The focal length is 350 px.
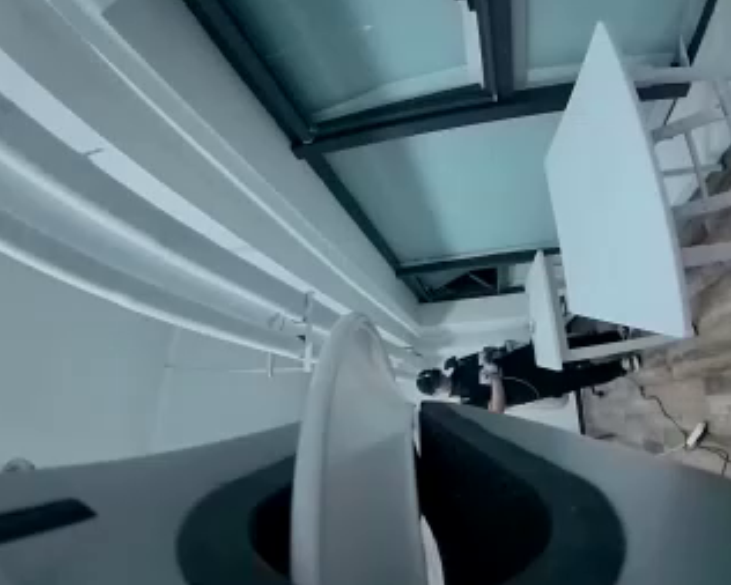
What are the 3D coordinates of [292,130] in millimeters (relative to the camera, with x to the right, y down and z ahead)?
(-311, -652, 1328)

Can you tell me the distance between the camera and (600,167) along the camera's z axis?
2.151 feet

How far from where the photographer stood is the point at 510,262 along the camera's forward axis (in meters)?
2.576

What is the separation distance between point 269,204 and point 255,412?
233.3 cm

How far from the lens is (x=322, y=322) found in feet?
6.698

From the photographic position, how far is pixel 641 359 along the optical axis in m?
1.966

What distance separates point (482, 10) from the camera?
783 mm

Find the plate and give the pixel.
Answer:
(352, 512)

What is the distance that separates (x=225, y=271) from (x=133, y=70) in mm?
765

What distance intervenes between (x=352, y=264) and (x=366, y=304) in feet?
2.430

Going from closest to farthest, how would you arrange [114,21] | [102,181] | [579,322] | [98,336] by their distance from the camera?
[114,21]
[102,181]
[98,336]
[579,322]

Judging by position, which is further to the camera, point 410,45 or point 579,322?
point 579,322

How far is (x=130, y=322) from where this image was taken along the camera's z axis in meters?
2.040

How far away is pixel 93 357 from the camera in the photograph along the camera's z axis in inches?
70.98

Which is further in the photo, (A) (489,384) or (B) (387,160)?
(A) (489,384)

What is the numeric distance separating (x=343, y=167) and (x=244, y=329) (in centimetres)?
88.4

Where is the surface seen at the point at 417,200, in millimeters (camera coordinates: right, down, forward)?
(293, -526, 1920)

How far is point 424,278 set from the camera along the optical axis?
3.198m
